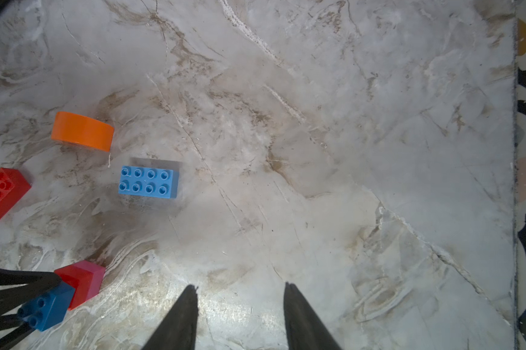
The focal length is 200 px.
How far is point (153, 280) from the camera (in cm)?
24.9
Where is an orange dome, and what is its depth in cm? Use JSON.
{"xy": [81, 132], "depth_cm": 23.9}
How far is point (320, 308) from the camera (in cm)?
23.5
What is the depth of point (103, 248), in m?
0.26
